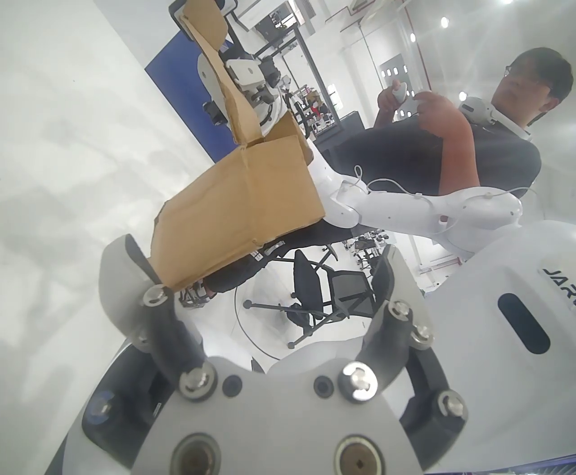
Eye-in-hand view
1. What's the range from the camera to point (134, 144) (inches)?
~15.8in
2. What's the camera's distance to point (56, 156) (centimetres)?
~27.6cm
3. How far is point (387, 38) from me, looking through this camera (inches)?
~224.0in
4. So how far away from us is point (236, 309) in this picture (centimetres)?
~149.4cm
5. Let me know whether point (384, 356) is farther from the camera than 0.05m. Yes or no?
yes
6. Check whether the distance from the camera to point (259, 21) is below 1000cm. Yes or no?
yes
